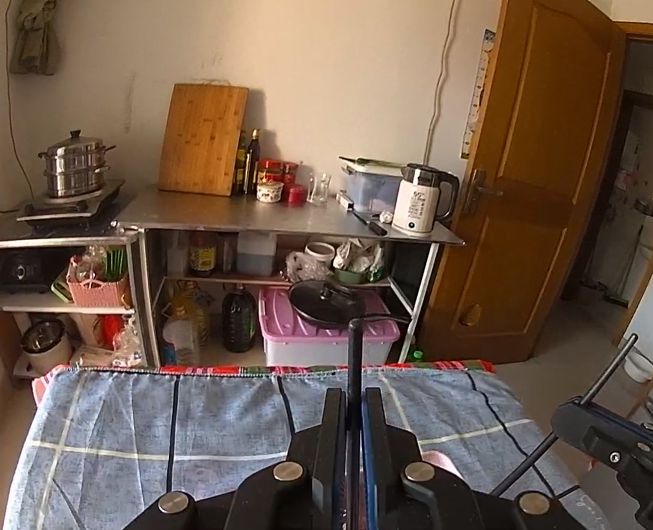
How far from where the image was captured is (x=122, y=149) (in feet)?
4.389

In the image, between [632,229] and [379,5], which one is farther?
[632,229]

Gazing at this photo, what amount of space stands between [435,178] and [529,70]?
64.5 cm

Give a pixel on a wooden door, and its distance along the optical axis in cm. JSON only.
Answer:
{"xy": [534, 164], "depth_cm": 134.0}

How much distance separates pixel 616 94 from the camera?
1.238m

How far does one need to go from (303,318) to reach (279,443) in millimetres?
908

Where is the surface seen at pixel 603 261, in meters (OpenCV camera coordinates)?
(2.662, -0.104, 2.853)

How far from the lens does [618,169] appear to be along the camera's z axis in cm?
248.6

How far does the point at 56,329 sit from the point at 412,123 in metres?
1.765

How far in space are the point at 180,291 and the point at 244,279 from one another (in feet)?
0.979

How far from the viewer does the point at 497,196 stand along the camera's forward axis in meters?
1.373

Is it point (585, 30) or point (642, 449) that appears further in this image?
point (585, 30)

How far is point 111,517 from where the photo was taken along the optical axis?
0.287 metres

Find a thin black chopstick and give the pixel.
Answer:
(353, 356)

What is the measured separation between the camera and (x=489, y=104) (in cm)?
120.1

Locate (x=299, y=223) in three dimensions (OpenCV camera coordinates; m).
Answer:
(-0.092, -0.140, 1.237)

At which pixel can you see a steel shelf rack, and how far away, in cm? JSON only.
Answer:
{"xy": [293, 223], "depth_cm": 122.7}

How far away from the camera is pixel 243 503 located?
0.065m

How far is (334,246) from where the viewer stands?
1.708 m

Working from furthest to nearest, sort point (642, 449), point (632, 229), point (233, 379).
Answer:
point (632, 229), point (233, 379), point (642, 449)

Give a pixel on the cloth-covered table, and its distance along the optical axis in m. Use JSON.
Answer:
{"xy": [149, 441], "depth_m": 0.403}
